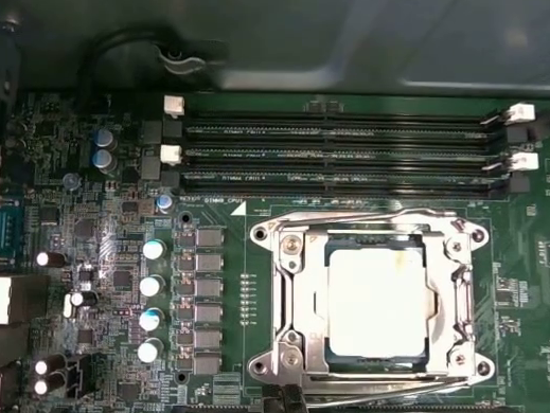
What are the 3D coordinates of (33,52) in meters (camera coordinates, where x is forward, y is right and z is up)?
(0.152, -0.090, 0.058)

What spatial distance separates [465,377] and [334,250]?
75mm

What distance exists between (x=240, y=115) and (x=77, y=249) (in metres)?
0.090

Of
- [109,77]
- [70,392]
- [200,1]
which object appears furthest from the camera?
[109,77]

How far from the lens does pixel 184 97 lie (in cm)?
18.5

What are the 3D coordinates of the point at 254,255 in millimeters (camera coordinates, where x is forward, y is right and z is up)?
(178, -9, -21)

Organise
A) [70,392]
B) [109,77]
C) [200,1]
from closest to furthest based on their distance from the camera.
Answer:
1. [200,1]
2. [70,392]
3. [109,77]

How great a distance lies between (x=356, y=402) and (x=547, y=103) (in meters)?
0.158

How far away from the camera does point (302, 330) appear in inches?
6.63

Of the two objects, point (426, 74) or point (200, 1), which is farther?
point (426, 74)

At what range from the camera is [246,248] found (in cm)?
17.8

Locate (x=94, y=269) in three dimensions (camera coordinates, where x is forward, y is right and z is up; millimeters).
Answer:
(172, -76, -27)

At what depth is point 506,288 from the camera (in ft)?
0.603

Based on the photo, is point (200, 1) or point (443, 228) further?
point (443, 228)

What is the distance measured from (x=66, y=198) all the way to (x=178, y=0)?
0.096m

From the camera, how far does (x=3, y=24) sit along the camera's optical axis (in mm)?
130

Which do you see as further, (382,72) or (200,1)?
(382,72)

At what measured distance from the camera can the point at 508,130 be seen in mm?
174

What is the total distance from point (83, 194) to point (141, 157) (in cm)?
3.0

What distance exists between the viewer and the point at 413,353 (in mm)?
169

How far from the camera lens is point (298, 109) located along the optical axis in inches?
7.39

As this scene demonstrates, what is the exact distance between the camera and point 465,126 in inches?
7.43
